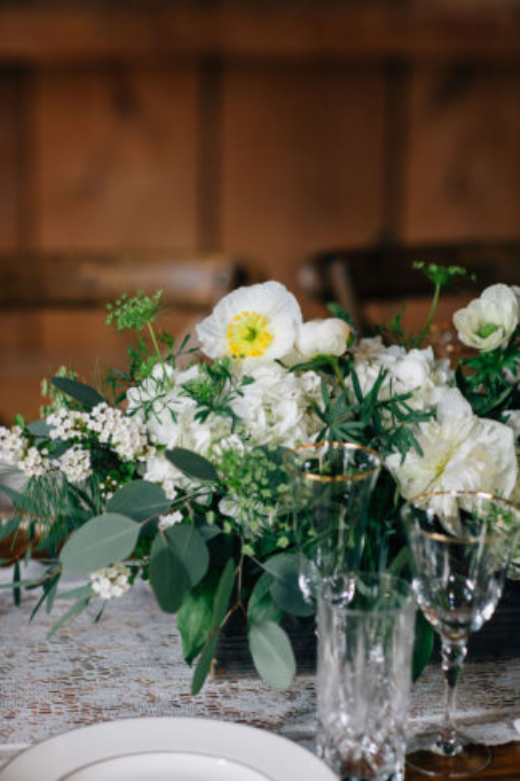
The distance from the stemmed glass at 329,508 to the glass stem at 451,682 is 16 cm.
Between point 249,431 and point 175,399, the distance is 7 cm.
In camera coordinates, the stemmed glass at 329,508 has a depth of 108 cm.
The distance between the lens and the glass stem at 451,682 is 111 cm.
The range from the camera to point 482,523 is 110 cm.
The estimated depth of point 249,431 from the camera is 116 cm.
